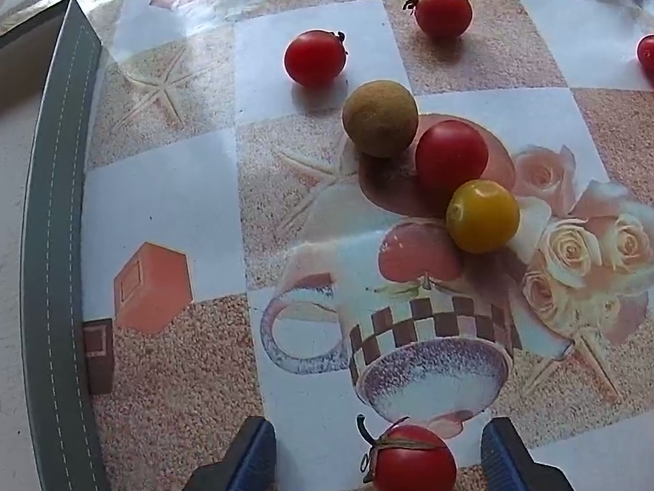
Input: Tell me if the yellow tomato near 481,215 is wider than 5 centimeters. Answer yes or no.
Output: No
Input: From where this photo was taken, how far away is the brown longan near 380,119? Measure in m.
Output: Around 0.124 meters.
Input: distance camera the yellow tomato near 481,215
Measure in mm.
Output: 120 millimeters, roughly.
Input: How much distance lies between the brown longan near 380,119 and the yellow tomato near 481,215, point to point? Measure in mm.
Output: The distance is about 42 millimeters.
